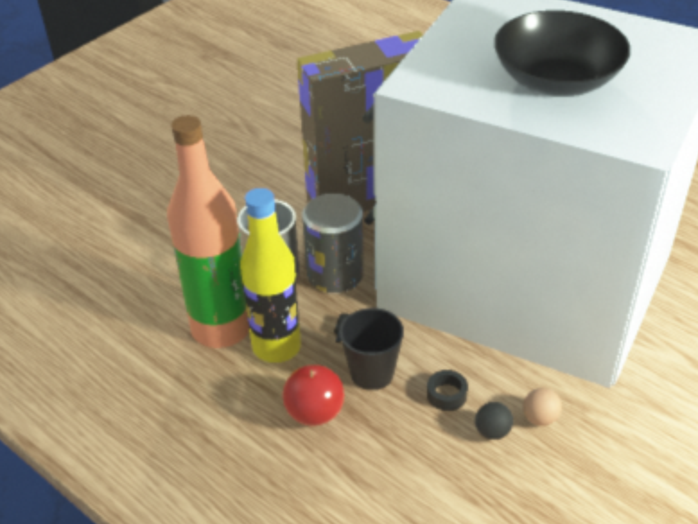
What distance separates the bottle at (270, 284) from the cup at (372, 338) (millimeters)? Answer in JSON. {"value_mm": 150}
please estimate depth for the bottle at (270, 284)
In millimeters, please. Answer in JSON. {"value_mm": 1109}
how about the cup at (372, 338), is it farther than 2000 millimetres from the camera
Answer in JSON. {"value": false}
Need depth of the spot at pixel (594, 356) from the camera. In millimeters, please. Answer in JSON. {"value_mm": 1135}
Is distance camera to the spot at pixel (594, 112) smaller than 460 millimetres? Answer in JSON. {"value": false}
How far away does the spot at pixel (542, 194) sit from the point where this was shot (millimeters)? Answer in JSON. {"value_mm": 1025}
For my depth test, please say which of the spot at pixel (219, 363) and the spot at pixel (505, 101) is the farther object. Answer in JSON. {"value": "spot at pixel (219, 363)"}
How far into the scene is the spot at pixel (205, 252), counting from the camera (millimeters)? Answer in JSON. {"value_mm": 1111}
